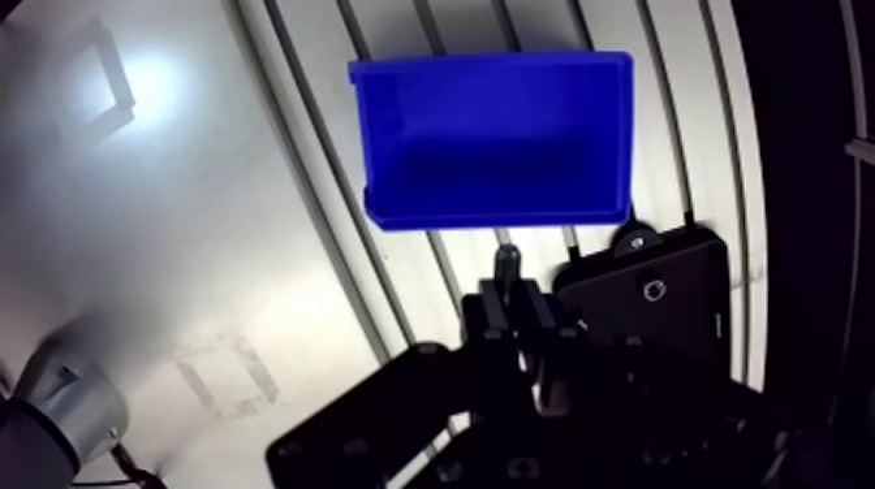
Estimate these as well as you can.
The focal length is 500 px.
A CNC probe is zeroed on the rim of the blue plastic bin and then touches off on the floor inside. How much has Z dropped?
68 mm

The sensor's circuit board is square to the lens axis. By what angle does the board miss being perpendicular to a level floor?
67 degrees

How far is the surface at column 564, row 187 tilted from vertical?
9 degrees

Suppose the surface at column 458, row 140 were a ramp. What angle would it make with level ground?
4 degrees

